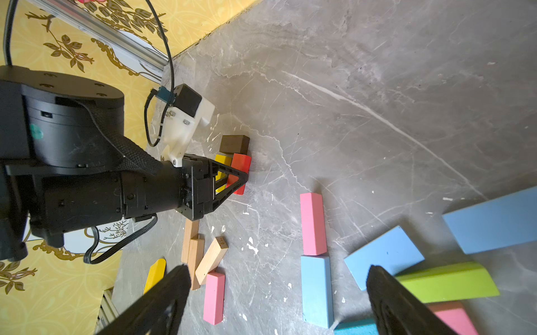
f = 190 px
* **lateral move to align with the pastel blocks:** 0.096m right
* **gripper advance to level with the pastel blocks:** 0.056m
